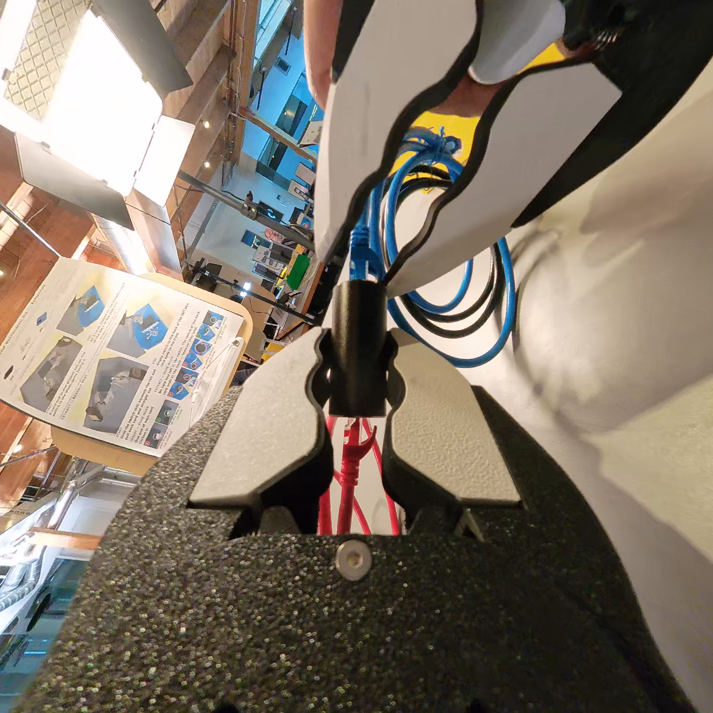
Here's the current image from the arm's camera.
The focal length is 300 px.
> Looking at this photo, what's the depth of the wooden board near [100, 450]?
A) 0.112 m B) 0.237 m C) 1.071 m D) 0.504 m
D)
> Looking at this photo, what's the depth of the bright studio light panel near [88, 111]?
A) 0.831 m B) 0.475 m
B)
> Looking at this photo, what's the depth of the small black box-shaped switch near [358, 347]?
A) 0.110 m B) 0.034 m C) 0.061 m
A)
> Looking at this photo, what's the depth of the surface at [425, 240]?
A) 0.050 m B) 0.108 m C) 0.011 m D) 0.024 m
B)
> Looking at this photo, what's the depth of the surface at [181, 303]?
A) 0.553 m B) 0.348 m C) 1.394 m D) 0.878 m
A)
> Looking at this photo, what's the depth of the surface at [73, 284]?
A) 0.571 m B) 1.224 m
A)
